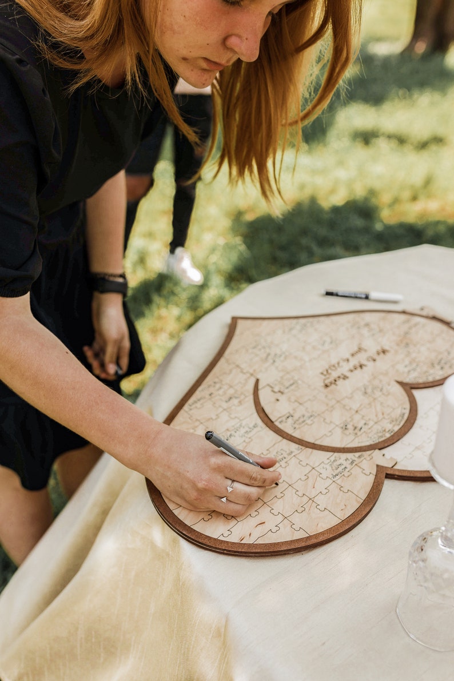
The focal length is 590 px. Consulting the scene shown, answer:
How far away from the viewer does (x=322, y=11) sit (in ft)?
3.89

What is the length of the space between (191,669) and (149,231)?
3225 millimetres

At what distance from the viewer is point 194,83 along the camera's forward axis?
3.55ft

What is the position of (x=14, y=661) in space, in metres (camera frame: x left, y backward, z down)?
(0.42, -1.16, 0.63)

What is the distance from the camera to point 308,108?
56.4 inches

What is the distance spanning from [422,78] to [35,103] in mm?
7366

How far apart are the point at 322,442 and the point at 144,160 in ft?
6.15

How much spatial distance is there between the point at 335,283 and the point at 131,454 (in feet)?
3.02

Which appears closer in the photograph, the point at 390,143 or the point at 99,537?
the point at 99,537

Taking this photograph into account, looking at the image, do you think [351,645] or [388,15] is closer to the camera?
[351,645]

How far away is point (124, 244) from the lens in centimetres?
198

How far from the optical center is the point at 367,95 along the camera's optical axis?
21.2 feet

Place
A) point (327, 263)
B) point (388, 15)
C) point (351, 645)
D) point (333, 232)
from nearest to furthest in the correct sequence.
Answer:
point (351, 645) < point (327, 263) < point (333, 232) < point (388, 15)

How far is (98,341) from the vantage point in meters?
1.60

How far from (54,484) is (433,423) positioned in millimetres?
1554

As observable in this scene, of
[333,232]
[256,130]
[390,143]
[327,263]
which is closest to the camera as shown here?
[256,130]

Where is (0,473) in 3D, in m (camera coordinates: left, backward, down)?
(0.56, -1.47, 0.33)

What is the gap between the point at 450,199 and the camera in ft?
14.6

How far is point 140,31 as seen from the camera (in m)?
1.01

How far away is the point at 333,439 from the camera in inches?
44.4

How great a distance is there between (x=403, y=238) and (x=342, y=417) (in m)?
2.98

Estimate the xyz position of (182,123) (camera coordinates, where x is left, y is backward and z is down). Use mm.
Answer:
(103, -1354, -498)
